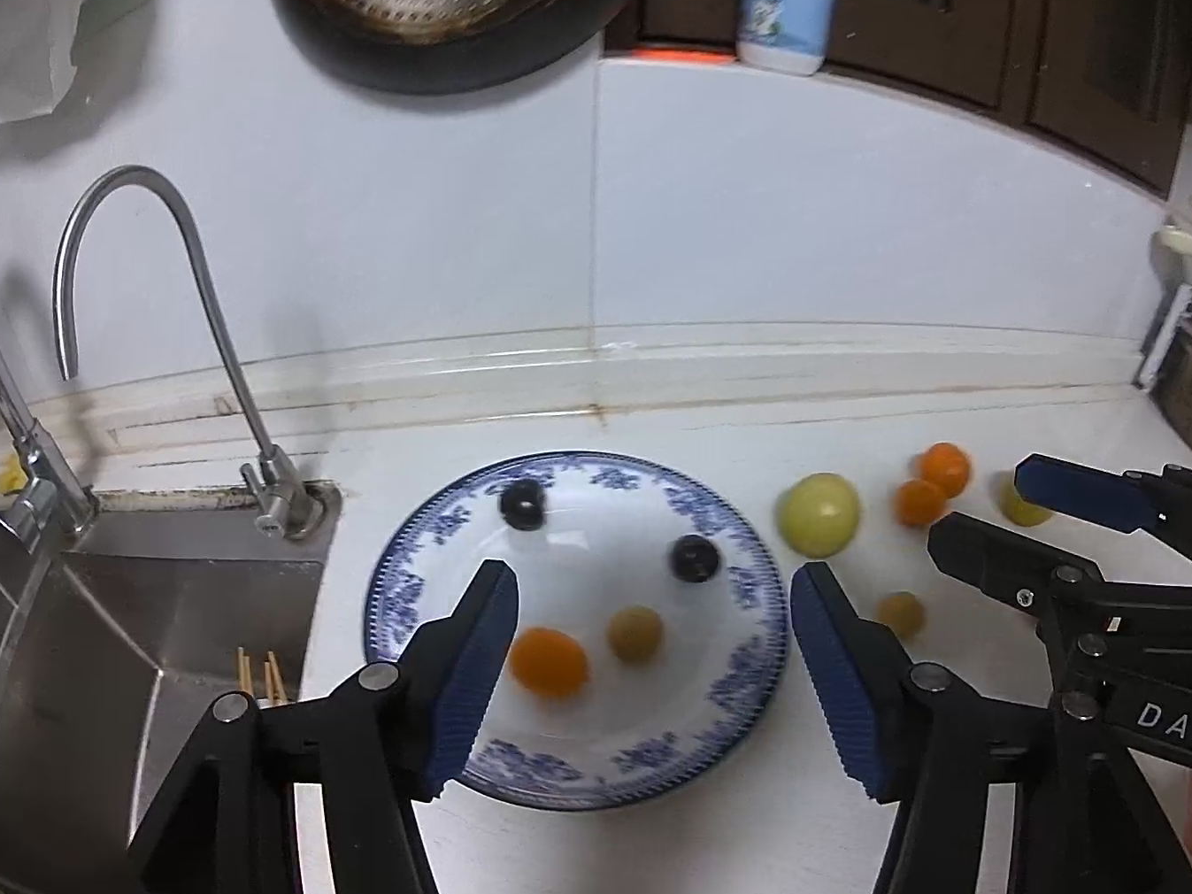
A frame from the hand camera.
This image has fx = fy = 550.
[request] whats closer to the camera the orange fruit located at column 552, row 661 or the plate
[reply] the orange fruit
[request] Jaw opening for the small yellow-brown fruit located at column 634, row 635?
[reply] 2.7 centimeters
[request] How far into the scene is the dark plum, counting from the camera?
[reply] 29.8 centimeters
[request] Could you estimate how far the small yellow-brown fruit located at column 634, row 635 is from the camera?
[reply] 24.1 centimeters
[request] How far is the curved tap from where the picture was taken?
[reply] 21.9 centimeters
